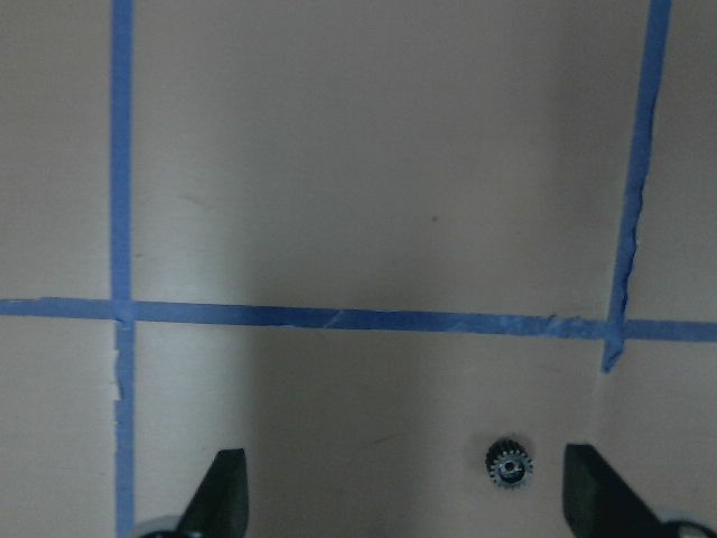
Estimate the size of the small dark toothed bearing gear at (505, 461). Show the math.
Physical span ≈ 2.4 cm
Endpoints: (494, 444), (521, 485)
Span in pixels = √((521 − 494)² + (485 − 444)²) = 49 px
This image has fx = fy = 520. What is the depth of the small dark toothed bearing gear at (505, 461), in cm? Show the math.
Distance from the camera = focal length × physical span ÷ span in pixels = 520 × 2.4 ÷ 49 = 25.5 cm
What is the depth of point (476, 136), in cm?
24.4
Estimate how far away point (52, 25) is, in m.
0.238
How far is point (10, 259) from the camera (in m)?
0.252
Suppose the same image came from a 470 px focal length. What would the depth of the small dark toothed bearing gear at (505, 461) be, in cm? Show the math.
Distance from the camera = focal length × physical span ÷ span in pixels = 470 × 2.4 ÷ 49 = 23.0 cm
